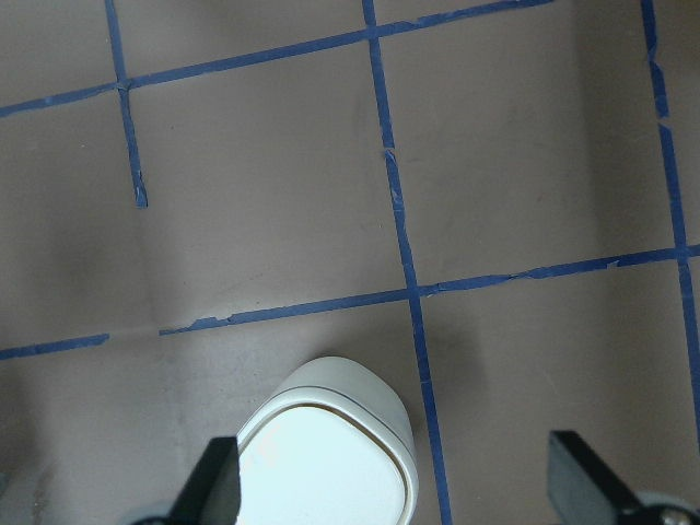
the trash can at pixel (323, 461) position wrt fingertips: 3.2 centimeters left; 9.5 centimeters down; 17.2 centimeters forward
